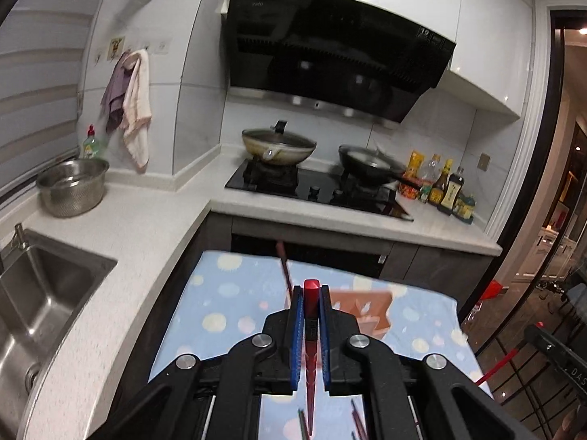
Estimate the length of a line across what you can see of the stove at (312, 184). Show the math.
Actual size: about 71.5 cm
Edge pixels: (236, 170), (395, 199)
Size in the image = sqrt((395 - 236)^2 + (199 - 170)^2) = 162 px
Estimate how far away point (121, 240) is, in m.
0.465
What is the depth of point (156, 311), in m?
0.431
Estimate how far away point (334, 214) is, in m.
0.859
